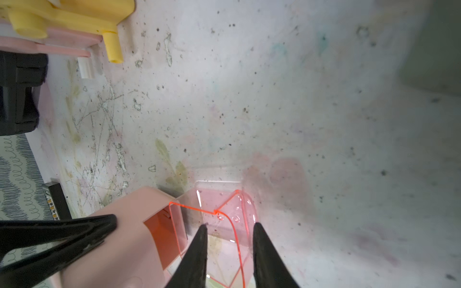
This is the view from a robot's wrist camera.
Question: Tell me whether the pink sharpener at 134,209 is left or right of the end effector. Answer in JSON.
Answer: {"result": "left"}

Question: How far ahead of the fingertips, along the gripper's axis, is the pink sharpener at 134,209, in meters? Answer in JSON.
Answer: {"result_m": 0.04}

